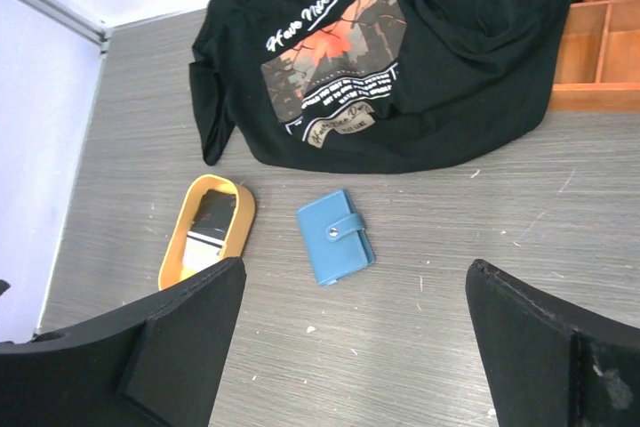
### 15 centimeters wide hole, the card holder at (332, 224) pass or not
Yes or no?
yes

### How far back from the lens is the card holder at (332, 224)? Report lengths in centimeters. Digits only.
47.1

